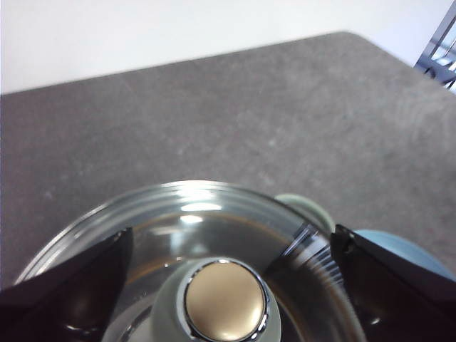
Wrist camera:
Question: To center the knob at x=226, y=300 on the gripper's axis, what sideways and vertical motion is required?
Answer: Left 0.3 centimetres; down 4.2 centimetres

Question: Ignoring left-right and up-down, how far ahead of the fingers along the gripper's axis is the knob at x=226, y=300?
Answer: About 1.1 centimetres

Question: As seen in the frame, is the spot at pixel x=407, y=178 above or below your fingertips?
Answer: Above

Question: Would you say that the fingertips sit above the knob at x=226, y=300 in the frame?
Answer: Yes

